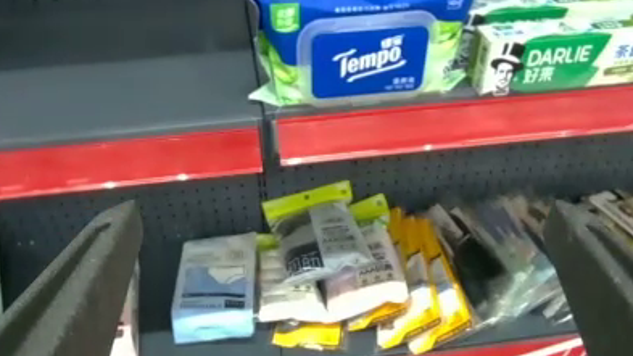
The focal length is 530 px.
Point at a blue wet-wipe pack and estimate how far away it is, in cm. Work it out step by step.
Pixel: (359, 34)
Opposite edges: (257, 45), (462, 25)
Apparent span = sqrt((462 - 257)^2 + (45 - 25)^2) = 206 px
Actual span: about 16.6 cm
Distance from the camera = focal length * actual span / apparent span = 530 * 16.6 / 206 = 42.7 cm
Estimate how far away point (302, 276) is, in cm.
78.0
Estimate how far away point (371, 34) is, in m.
0.412
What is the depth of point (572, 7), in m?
0.482
